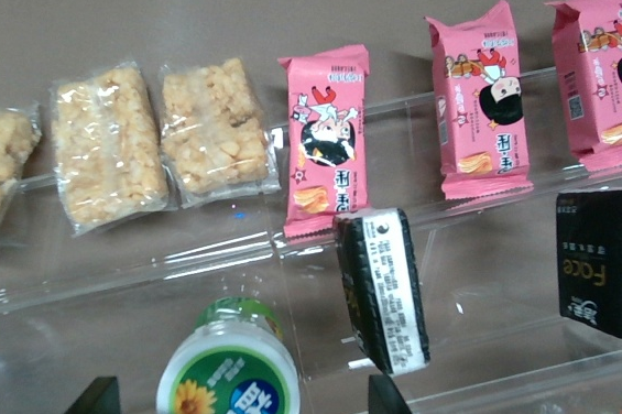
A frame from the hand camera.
What is the real-world size of the packet at column 476, row 52 at its longest? Reply in plain English.
In real life, the packet at column 476, row 52 is about 0.114 metres long.

Camera distance of the packet at column 476, row 52? Reply in plain English.
From the look of it, the packet at column 476, row 52 is 0.265 metres from the camera.

